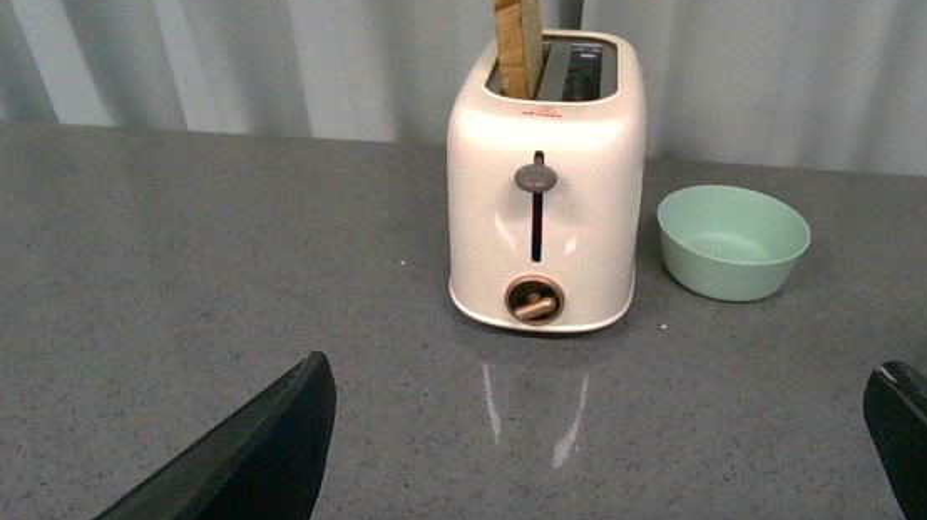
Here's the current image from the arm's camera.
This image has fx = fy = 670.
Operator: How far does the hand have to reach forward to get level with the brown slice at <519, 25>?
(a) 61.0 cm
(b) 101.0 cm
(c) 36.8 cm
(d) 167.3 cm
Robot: (c) 36.8 cm
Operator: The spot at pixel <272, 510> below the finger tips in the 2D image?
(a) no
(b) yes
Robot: (b) yes
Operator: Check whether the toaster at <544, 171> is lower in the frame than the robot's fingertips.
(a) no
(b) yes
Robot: (a) no
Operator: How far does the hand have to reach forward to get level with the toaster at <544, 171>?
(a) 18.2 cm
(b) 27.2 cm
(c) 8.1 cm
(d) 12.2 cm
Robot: (b) 27.2 cm
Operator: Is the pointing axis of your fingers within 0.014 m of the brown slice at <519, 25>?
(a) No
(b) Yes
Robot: (a) No
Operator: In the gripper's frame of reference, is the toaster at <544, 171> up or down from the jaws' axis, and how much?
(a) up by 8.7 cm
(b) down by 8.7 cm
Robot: (b) down by 8.7 cm
